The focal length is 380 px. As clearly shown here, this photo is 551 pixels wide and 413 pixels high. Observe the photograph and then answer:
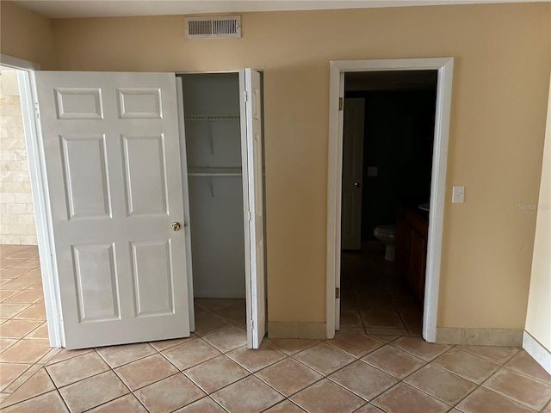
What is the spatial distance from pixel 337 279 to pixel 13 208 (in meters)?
5.06

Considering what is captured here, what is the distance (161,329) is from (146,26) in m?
2.20

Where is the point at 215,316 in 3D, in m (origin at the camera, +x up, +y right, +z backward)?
(-0.96, -0.52, -3.30)

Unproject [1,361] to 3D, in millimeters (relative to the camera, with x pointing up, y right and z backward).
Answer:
(-1094, -1931, -2650)

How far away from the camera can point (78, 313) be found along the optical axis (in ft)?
8.98

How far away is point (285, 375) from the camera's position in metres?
2.45

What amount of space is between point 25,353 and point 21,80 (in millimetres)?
1924

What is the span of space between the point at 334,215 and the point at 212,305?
1.54 meters

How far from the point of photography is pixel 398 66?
2506 mm

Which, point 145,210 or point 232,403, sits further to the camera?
point 145,210

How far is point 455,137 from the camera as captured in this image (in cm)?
255

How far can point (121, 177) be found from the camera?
2.61m

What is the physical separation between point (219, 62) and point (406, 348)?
8.06 feet

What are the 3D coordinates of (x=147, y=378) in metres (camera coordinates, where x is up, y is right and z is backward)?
(-1.11, -0.83, -2.44)

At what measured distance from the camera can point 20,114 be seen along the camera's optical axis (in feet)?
17.5

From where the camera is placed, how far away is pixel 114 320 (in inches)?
109

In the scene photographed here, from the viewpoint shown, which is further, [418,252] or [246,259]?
[418,252]

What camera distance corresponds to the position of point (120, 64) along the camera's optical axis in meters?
2.67

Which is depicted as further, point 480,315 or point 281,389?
point 480,315

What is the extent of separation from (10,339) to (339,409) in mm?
2584

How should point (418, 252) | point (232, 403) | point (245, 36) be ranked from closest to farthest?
point (232, 403), point (245, 36), point (418, 252)

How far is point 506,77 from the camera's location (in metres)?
2.47

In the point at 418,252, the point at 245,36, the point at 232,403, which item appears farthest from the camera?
the point at 418,252
